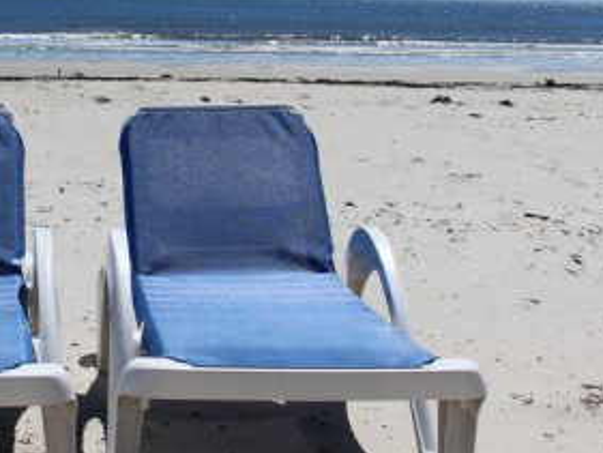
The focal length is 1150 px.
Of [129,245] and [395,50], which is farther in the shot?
[395,50]

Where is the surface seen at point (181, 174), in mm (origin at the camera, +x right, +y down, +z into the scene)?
(-476, -204, 4574)

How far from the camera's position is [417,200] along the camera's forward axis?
7.92 meters

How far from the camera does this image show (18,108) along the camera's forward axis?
1252 centimetres

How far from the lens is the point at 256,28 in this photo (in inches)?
1789

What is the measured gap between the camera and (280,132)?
4.77 meters

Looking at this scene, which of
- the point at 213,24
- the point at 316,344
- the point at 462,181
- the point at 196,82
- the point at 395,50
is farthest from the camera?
the point at 213,24

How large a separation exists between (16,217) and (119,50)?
74.2ft

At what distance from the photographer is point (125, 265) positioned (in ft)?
13.5

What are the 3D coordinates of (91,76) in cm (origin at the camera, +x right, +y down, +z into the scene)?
(-325, -233, 1757)

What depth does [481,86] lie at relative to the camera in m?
16.6

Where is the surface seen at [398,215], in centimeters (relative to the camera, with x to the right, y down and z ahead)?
(59, -7, 742)

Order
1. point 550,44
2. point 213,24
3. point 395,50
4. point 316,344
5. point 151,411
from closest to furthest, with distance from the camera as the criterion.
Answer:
1. point 316,344
2. point 151,411
3. point 395,50
4. point 550,44
5. point 213,24

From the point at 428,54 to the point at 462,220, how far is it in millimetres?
19632

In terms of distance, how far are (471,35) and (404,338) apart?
3686 cm

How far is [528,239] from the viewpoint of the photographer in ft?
22.7

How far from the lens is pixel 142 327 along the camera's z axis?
3738 mm

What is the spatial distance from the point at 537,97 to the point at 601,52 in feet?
49.6

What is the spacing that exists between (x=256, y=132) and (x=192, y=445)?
138cm

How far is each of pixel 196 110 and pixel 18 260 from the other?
3.17ft

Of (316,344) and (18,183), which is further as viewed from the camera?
(18,183)

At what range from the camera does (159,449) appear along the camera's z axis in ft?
12.9
